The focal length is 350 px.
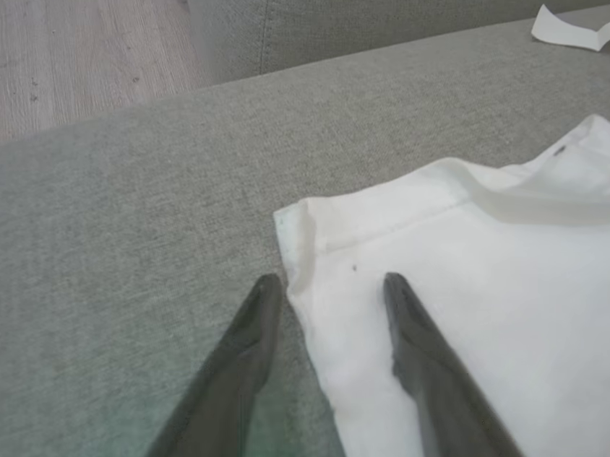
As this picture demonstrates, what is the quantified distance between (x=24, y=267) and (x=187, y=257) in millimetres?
50

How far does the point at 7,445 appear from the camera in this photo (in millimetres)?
96

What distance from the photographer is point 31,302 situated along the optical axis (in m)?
0.111

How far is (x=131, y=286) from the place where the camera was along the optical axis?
0.116 metres

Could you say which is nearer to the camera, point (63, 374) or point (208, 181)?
point (63, 374)

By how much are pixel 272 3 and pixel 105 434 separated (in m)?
0.284

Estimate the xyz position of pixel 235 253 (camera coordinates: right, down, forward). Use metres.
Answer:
(-0.023, 0.009, 0.120)

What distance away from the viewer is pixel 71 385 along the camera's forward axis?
0.335ft

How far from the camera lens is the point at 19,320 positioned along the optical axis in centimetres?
11.1

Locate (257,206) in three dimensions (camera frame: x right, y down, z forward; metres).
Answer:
(-0.016, -0.007, 0.126)

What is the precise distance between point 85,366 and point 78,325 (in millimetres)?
13

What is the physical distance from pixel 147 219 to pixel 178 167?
22 mm

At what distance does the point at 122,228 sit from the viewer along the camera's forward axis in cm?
12.3

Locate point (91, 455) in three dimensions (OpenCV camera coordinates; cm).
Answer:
(-5.9, 6.3, 9.5)

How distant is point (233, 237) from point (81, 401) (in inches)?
2.58

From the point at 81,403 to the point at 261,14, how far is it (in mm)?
274

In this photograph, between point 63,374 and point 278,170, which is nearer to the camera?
point 63,374

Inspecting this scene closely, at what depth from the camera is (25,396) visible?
10.1 cm

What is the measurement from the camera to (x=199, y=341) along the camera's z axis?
0.108 meters

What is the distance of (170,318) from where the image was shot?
111 millimetres
